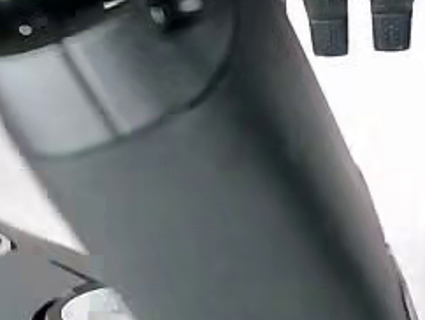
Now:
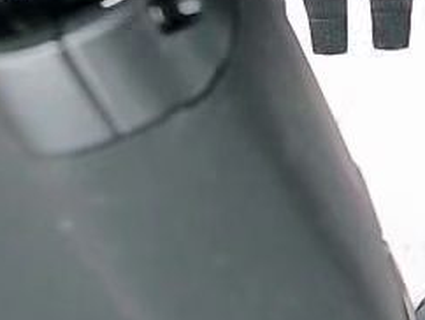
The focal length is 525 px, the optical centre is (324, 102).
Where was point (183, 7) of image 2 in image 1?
on the gripper
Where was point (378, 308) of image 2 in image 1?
on the gripper
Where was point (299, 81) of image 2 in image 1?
on the gripper
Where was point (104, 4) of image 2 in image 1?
on the gripper
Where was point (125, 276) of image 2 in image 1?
on the gripper
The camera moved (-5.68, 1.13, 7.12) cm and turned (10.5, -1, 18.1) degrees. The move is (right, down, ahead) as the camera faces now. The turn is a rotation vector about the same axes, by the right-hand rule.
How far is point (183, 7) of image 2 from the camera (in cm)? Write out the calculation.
In image 1: it moves with the camera, so can't triangulate
Depth ≈ 5.5 cm
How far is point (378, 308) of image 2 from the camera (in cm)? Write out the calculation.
In image 1: it moves with the camera, so can't triangulate
Depth ≈ 7.7 cm
